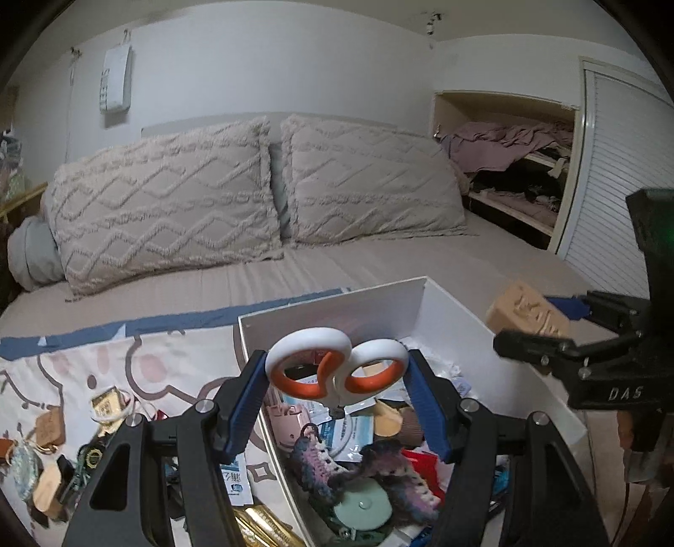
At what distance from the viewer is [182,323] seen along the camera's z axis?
35.6 cm

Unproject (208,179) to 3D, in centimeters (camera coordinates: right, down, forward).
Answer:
(-30.8, -26.5, 53.7)

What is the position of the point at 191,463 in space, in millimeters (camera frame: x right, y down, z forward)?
(-38, 46, 48)

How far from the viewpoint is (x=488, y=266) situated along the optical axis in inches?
25.80

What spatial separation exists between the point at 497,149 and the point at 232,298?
3.711 ft

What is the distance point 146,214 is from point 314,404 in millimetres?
572

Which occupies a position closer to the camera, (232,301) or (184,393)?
(184,393)

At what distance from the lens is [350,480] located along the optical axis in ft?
0.508

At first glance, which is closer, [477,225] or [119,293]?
[119,293]

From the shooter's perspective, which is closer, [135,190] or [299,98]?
[135,190]

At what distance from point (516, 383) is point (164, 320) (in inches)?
20.14

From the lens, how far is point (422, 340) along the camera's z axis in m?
0.385

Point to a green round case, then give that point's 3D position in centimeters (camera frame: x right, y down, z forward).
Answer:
(365,505), at (2.4, 17.0, 14.8)

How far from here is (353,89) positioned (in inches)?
35.86

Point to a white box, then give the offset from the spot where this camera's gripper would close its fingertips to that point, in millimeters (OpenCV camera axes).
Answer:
(455,320), offset (159, 7, 182)

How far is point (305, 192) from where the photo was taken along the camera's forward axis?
25.29 inches

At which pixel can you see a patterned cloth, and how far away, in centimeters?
(169, 362), 30.2 centimeters

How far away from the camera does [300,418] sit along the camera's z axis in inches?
9.42

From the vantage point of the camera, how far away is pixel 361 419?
0.243m

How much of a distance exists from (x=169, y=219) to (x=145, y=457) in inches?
24.35
